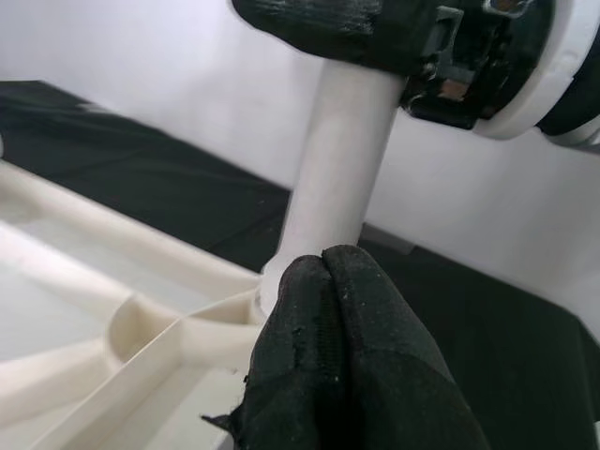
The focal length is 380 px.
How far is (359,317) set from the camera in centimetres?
6.5

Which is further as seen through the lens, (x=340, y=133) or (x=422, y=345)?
(x=340, y=133)

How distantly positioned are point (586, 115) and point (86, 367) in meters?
0.23

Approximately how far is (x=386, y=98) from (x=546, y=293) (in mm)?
332

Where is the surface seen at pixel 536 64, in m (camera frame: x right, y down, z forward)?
(0.079, -0.055, 0.128)

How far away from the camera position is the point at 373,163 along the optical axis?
0.18 m

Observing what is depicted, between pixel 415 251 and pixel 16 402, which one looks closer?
pixel 16 402

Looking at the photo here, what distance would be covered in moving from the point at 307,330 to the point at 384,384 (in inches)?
0.59

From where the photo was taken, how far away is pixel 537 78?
0.422 feet

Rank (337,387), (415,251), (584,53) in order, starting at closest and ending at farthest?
(337,387) < (584,53) < (415,251)

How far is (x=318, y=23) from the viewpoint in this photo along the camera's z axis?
0.12 metres

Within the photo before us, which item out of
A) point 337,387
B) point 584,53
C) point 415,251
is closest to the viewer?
point 337,387

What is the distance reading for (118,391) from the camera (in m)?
0.15

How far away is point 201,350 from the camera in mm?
183

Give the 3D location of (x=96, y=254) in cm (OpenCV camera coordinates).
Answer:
(-13.6, 1.8, 25.2)

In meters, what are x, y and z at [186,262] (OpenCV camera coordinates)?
(-0.078, 0.024, 0.258)

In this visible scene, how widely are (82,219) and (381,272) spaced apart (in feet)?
0.85

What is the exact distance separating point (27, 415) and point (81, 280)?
0.263ft

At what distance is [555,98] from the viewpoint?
5.24 inches

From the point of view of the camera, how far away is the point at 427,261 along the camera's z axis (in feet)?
1.23

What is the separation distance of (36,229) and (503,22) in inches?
11.22

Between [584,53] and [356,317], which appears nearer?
[356,317]

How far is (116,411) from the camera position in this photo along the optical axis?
0.15 m
